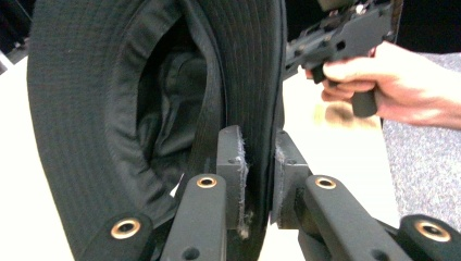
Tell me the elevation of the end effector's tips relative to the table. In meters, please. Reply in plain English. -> The drop is 0.139 m.
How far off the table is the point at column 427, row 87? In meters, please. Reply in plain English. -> Its height is 0.088 m.
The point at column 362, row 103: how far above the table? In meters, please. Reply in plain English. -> Its height is 0.054 m.
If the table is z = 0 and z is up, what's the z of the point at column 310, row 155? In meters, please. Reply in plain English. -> Its height is 0.000 m.
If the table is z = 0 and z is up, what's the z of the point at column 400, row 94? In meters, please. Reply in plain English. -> It's 0.078 m up.
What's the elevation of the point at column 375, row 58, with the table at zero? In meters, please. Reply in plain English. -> It's 0.107 m up.
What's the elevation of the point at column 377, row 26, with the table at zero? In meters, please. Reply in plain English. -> Its height is 0.134 m.
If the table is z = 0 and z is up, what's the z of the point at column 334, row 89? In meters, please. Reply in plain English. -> Its height is 0.068 m.
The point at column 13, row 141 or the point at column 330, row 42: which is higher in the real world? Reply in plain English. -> It's the point at column 330, row 42.
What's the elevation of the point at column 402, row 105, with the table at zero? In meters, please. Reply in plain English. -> Its height is 0.062 m.
